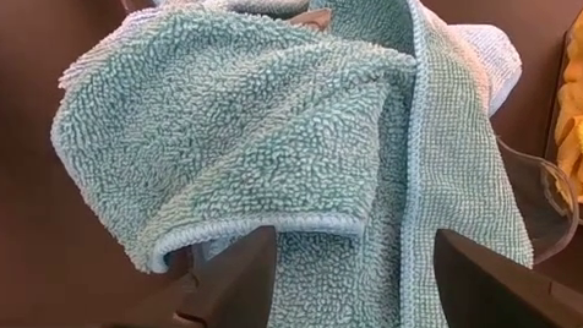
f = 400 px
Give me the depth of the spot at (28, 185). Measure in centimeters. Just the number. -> 27.6
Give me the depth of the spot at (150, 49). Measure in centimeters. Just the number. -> 14.5
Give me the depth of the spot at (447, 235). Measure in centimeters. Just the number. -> 9.6
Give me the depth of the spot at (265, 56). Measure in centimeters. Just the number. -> 14.3
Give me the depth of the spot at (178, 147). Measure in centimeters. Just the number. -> 14.6
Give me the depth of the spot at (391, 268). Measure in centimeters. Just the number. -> 14.0
